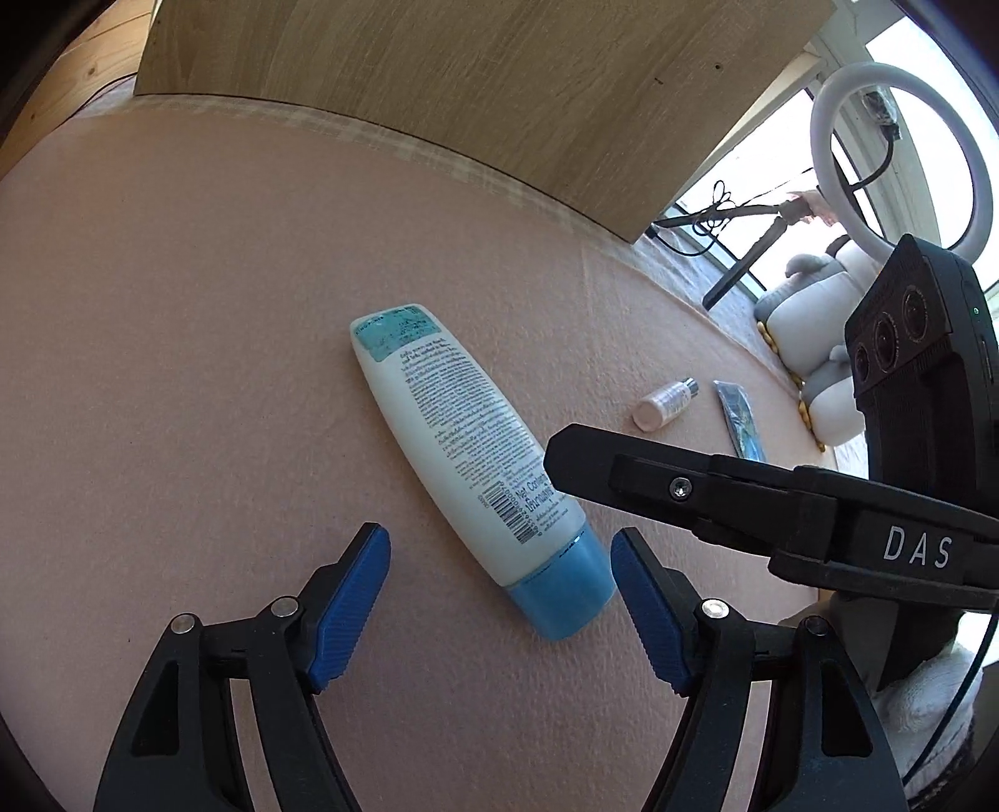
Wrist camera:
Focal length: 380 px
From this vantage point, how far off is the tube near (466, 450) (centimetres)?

Roughly 12.8 centimetres from the viewpoint.

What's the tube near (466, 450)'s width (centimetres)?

Just about 4.4 centimetres.

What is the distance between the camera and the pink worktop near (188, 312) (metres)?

Around 0.116 metres.

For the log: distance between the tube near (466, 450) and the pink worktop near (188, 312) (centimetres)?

Around 13.2 centimetres.

